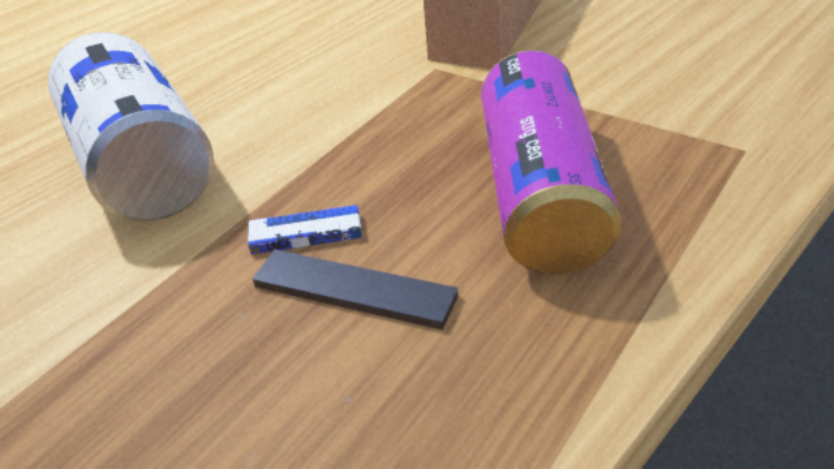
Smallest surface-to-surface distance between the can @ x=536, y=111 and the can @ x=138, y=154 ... 150 mm
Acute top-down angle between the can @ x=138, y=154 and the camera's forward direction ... 27 deg
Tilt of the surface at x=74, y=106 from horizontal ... 45 deg
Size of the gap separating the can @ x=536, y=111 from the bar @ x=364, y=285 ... 29 mm
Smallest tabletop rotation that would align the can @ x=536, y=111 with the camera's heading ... 3 deg
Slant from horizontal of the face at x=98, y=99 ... 20 deg
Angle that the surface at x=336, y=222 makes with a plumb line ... 90 deg
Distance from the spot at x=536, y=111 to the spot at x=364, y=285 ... 121 mm
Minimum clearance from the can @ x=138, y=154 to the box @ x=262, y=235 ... 38 mm
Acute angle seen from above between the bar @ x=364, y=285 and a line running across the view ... 21 deg
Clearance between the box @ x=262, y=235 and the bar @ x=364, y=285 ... 4 mm
